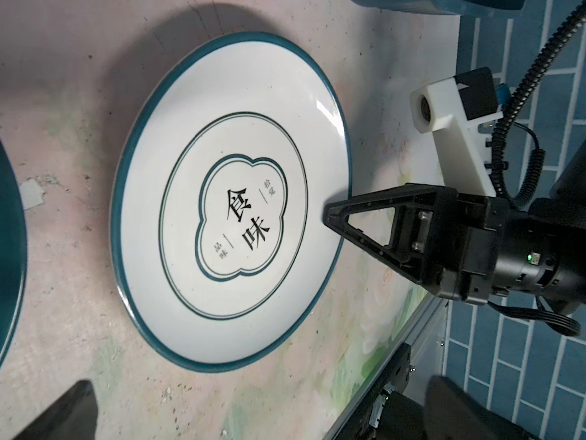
> What distance lies between the plate @ (234, 163) and the tips of the gripper?
~120 mm
